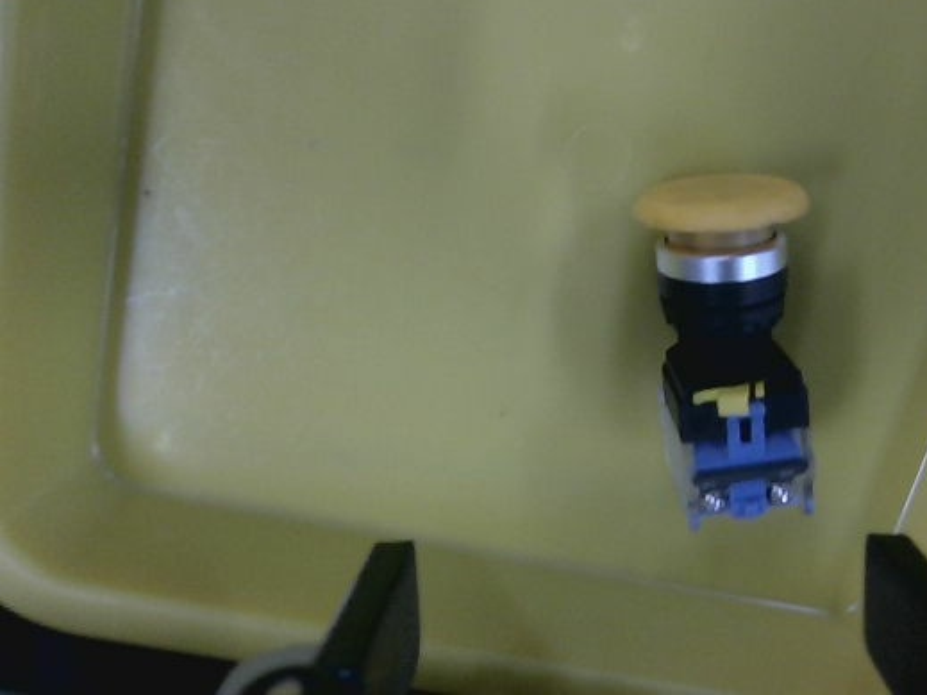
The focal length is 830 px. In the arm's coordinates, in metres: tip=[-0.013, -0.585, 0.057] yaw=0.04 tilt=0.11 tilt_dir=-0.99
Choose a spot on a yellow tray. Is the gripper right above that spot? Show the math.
Yellow tray: at (347, 97)
Going straight down, the gripper lands at: (605, 433)
Error right in the picture ≈ -0.058 m
Error up in the picture ≈ 0.089 m
Picture right, in the arm's axes = (cos(yaw), sin(yaw)) = (cos(0.04), sin(0.04)) = (0.999, 0.040)
Picture up, in the arm's axes = (-sin(yaw), cos(yaw)) = (-0.040, 0.999)
Move = error right * picture right + error up * picture up = -0.058 * (0.999, 0.040) + 0.089 * (-0.040, 0.999) = (-0.062, 0.087) m
New position = tip + move = (-0.013, -0.585) + (-0.062, 0.087) = (-0.075, -0.498) m
Length of the move = sqrt((-0.062)^2 + 0.087^2) = 0.107 m
Lined up (within 0.02 m)? 0.107 >= 0.02, so no
